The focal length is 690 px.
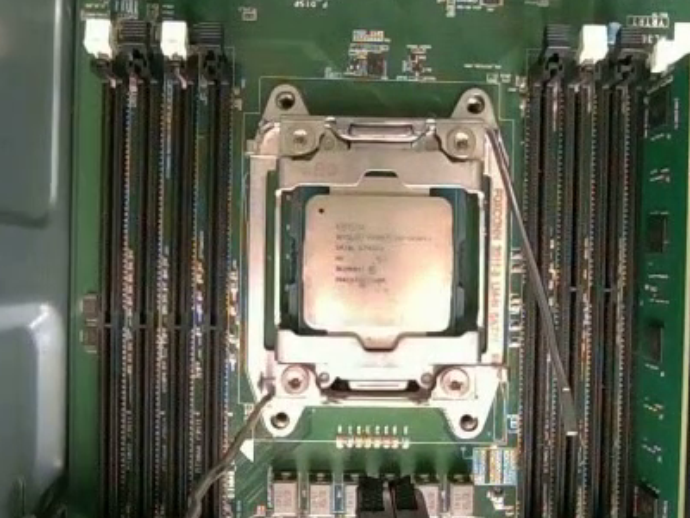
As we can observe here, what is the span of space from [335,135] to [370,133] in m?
0.01

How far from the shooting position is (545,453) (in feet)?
0.67

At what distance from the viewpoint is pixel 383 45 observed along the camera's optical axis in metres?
0.21

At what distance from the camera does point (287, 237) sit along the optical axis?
8.02 inches

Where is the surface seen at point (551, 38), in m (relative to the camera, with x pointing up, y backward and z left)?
(0.060, -0.188, -0.057)

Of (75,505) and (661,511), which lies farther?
(75,505)

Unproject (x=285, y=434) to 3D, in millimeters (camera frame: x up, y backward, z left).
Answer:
(-53, -204, 18)

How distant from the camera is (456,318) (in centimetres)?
20.2

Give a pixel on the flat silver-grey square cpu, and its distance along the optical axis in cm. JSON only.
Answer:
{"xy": [378, 261], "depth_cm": 19.7}

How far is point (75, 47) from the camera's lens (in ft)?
0.67

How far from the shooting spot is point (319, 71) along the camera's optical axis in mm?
207

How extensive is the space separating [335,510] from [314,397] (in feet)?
0.11

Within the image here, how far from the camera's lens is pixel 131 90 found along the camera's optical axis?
0.662 ft

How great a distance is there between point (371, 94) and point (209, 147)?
2.00 inches

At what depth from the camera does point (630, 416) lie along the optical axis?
0.658 feet

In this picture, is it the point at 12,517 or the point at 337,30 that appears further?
the point at 337,30

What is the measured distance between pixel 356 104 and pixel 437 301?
0.209ft
